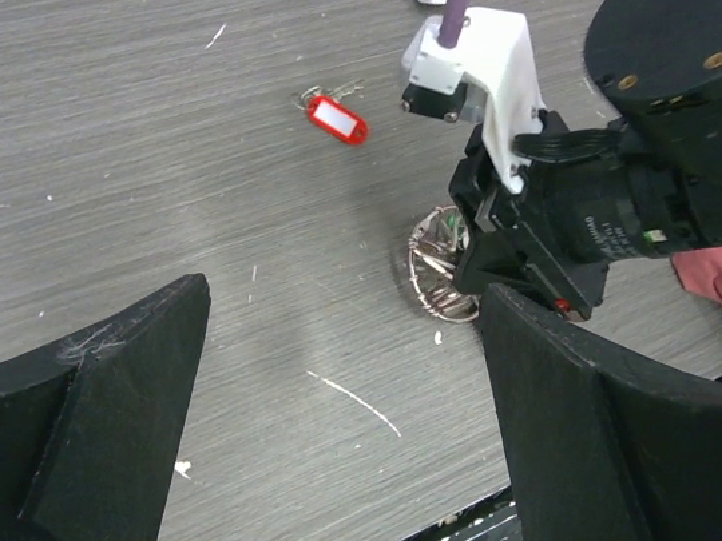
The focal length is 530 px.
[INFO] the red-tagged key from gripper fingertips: 10.0 in
